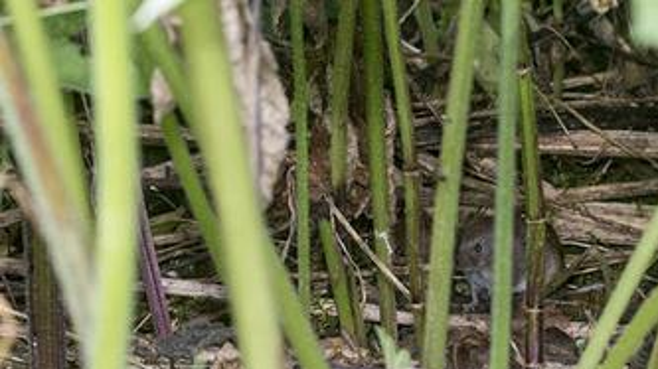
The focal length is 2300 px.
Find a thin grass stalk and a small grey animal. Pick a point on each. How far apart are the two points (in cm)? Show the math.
Thin grass stalk: pixel (637, 273), depth ~ 128.4 cm
Small grey animal: pixel (483, 259), depth ~ 199.8 cm
Difference in the image plane ~ 8.0 cm
Depth difference = 199.8 - 128.4 = 71.4 cm
Straight-line distance = sqrt(difference in the image plane**2 + depth difference**2) = sqrt(8.0**2 + 71.4**2) = 71.8 cm
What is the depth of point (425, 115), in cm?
199.6
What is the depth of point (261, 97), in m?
0.994
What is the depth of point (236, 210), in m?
0.904
